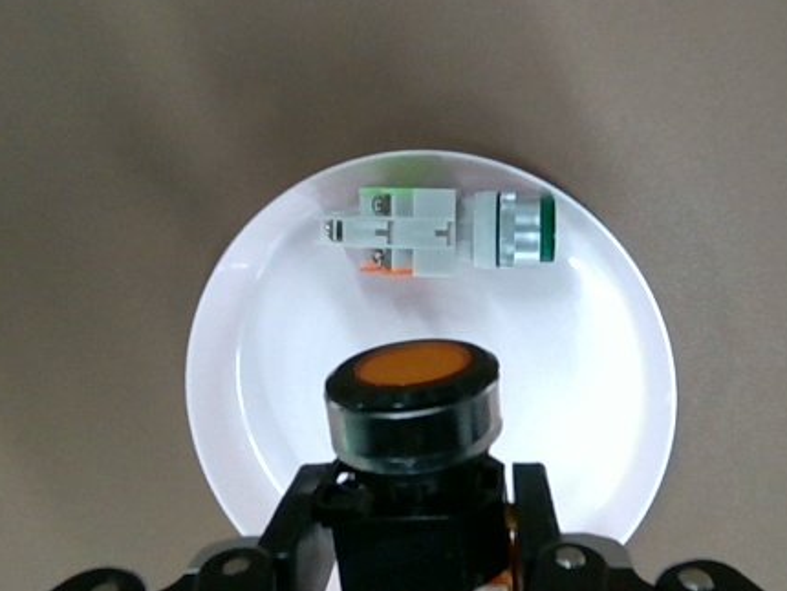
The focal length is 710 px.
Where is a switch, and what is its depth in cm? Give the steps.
Position in the image: (412, 449)
Edge pixels: (326, 518), (503, 504)
Apparent size = sqrt((503 - 326)**2 + (518 - 504)**2) = 178 px
Physical size ~ 3.4 cm
Distance = focal length * physical size / apparent size = 710 * 3.4 / 178 = 13.6 cm
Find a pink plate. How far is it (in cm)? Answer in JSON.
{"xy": [610, 407], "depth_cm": 27.2}
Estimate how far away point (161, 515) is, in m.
0.297
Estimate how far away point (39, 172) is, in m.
0.285
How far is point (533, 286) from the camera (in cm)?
27.0
